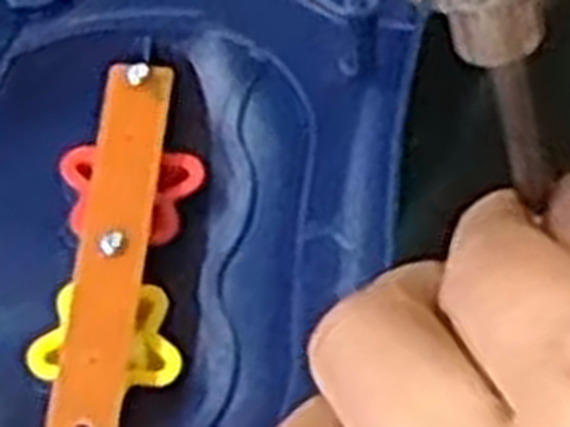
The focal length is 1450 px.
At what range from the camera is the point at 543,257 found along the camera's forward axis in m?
0.19

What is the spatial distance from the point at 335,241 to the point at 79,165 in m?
0.06

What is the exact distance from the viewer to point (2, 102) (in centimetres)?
29.4

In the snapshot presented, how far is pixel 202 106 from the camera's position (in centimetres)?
29.6

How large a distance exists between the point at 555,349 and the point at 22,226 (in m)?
0.15

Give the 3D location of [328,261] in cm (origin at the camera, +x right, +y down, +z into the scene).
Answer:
(0.8, 0.9, 27.1)

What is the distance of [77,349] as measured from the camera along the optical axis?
10.49 inches

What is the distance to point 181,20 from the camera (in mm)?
296

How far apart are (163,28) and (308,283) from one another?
6.3 centimetres

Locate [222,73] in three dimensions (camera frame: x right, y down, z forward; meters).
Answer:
(-0.012, -0.028, 0.294)

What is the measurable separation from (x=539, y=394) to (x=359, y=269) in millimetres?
97

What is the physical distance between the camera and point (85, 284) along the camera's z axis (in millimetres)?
272

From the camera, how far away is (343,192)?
275 millimetres

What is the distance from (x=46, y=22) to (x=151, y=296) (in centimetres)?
6.1

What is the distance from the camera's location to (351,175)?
0.28 meters

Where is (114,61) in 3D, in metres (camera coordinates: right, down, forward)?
(-0.034, -0.030, 0.296)

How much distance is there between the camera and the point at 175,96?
0.29 m
